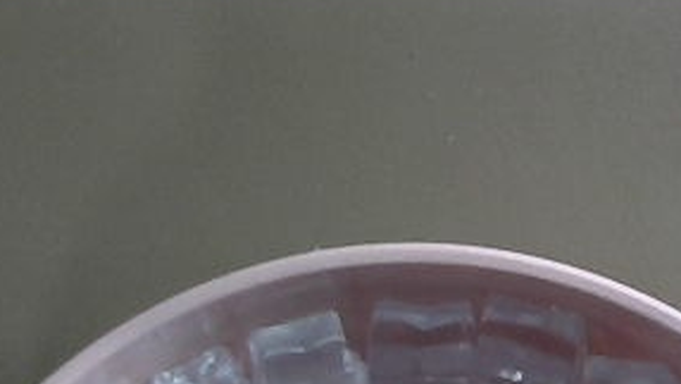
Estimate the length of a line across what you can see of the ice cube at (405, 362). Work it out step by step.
True size ~ 2.3 cm
Endpoints: (367, 362), (472, 362)
Size in the image = 472 - 367 = 105 px
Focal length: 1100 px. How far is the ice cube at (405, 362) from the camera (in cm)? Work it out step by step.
Distance = focal length * true size / size in the image = 1100 * 2.3 / 105 = 24.1 cm
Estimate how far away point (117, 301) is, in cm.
29.9
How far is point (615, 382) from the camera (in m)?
0.243
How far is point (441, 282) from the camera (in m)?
0.226
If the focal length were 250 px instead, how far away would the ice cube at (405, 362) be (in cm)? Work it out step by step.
Distance = focal length * true size / size in the image = 250 * 2.3 / 105 = 5.5 cm
